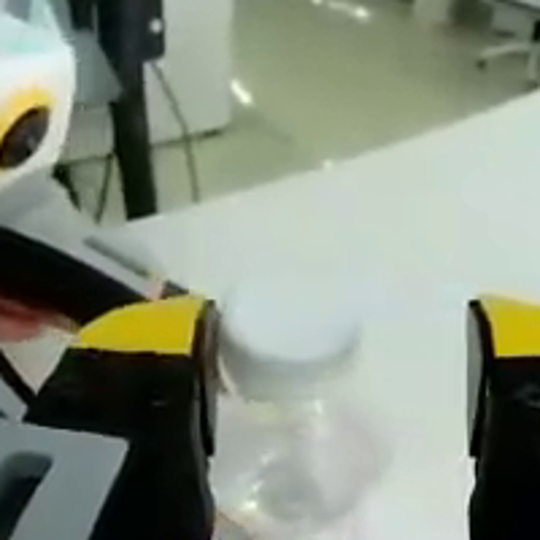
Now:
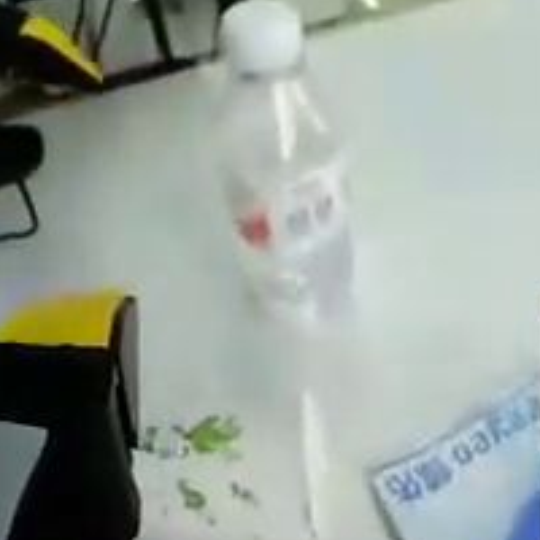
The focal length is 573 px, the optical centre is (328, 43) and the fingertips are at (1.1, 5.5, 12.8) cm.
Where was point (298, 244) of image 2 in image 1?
out of view
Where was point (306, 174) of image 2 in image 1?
[334, 525]
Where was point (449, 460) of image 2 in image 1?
out of view
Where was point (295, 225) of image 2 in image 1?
out of view
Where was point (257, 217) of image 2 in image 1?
out of view
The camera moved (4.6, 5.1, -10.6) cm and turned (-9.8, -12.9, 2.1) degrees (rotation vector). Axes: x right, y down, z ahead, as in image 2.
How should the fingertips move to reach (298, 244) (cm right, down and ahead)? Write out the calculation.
In image 1: out of view, so can't triangulate
Depth ≈ 25.2 cm
Right of the camera ≈ -1.4 cm
Down from the camera ≈ 9.3 cm
From the fingertips = (right, down, depth) − fingertips = (-1.4, 9.3, 25.2) − (1.1, 5.5, 12.8) = (-2.5, 3.8, 12.4) cm
Between the fingers? no
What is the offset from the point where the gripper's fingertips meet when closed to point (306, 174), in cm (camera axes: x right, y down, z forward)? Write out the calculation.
In image 1: (334, 525)
Lens distortion: too large to triangulate
Depth ≈ 23.7 cm
Right of the camera = (x − centre x) × depth / focal length = (306 − 328) × 23.7 / 573 = -0.9 cm
Down from the camera = (y − centre y) × depth / focal length = (174 − 43) × 23.7 / 573 = 5.4 cm
From the fingertips = (right, down, depth) − fingertips = (-0.9, 5.4, 23.7) − (1.1, 5.5, 12.8) = (-2.0, -0.1, 10.9) cm
Between the fingers? no
